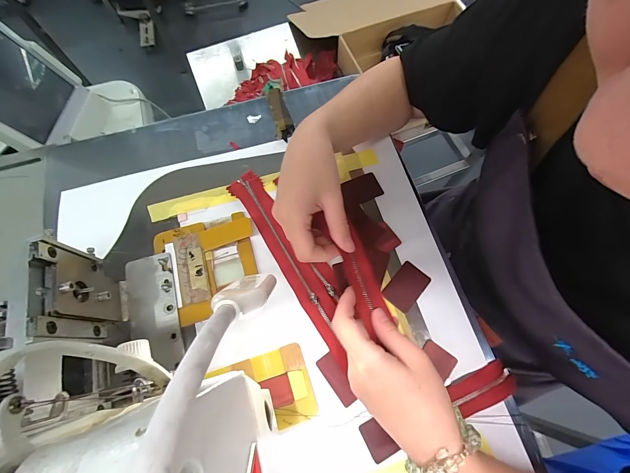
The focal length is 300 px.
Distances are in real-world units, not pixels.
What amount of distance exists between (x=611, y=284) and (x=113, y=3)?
237.7 cm

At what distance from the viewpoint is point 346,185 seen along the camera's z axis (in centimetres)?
38.7

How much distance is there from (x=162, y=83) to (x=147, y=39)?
350 mm

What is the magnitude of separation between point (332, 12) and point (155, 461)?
47.12 inches

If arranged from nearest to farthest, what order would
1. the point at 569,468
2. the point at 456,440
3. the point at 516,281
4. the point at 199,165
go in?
1. the point at 456,440
2. the point at 516,281
3. the point at 199,165
4. the point at 569,468

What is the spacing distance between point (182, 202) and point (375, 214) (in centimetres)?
24.1

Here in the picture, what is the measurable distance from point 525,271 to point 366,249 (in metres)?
0.155

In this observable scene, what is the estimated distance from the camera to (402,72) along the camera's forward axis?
1.184ft

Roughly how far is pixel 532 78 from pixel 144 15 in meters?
2.102

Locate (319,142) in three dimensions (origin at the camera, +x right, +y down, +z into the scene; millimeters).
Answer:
(5, -86, 278)

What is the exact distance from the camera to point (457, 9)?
82.0cm

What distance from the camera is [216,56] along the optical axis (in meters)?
0.810

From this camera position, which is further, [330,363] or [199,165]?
[199,165]

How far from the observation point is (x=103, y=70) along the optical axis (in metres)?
1.399

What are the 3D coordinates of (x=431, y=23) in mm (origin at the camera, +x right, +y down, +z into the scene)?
(311, -565, 807)

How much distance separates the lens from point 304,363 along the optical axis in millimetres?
312

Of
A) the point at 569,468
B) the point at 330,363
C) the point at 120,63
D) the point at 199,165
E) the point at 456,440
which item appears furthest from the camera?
the point at 120,63

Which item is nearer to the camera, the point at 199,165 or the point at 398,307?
the point at 398,307

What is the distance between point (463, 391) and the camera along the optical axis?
30.3cm

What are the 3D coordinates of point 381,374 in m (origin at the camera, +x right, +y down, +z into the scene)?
(0.050, 0.104, 0.229)

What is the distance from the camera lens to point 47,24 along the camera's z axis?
177.2cm

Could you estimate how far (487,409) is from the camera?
0.301 m

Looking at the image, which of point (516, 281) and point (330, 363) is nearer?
point (516, 281)
